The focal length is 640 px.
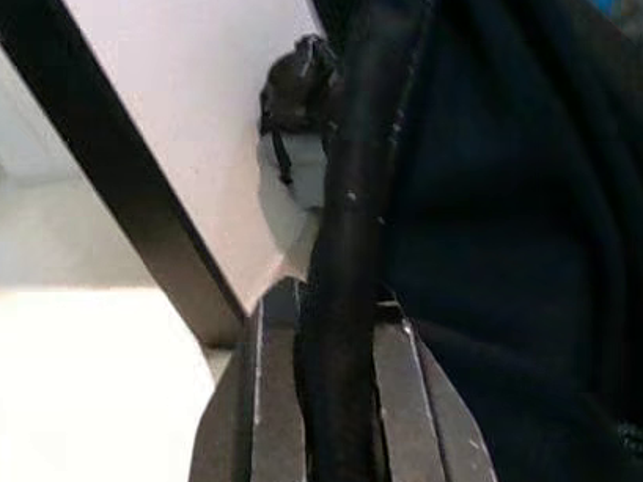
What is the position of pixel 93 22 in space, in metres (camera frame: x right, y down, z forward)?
(-0.336, -0.321, 0.900)

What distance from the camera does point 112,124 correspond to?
3.157 feet

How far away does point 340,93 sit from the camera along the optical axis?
8.9 centimetres

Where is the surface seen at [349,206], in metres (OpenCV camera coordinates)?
(0.003, -0.005, 0.083)

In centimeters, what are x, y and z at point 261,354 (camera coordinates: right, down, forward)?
(-0.7, 1.4, 7.7)

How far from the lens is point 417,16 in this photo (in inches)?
3.77

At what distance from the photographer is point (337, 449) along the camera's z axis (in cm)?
7.0

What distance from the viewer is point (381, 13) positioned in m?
0.096

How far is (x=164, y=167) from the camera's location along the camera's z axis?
0.990 m

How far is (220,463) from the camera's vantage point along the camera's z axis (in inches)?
2.69

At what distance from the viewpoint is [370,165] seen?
8.5cm

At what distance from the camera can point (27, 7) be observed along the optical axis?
887 mm
